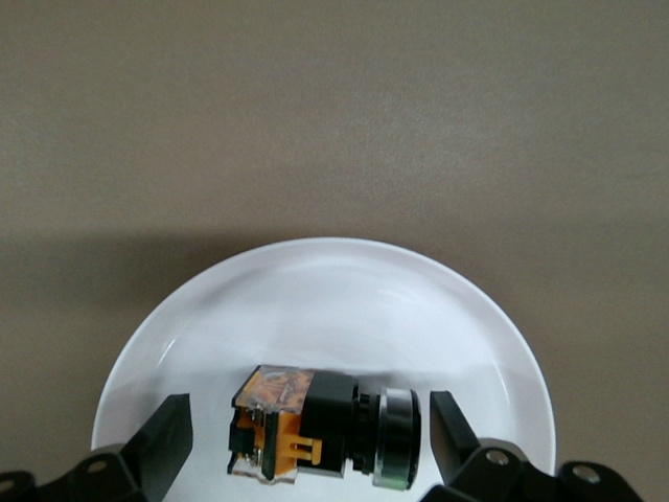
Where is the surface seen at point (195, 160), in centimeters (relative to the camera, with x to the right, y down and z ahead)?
(-5.6, -3.7, 16.1)

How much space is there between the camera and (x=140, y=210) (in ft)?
0.532

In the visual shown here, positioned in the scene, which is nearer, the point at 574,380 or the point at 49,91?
the point at 49,91

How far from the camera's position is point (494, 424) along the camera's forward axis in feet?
0.573

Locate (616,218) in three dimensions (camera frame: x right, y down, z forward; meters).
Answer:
(0.121, -0.015, 0.174)

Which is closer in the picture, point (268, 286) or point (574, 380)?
point (268, 286)

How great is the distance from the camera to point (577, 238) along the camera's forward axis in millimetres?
174

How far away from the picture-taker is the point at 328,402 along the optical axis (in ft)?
0.474

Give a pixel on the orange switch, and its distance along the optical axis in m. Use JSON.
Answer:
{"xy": [324, 424], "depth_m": 0.140}

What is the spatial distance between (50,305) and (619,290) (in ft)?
0.799

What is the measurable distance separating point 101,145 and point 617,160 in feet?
0.699

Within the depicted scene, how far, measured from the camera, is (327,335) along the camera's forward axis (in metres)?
0.167

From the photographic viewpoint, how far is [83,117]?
0.515 feet

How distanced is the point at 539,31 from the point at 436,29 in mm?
43

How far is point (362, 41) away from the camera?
16.0 centimetres

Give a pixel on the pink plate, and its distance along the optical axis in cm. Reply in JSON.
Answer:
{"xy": [314, 303], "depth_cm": 16.5}

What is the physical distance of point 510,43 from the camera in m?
0.163

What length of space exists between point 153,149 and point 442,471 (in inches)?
6.25
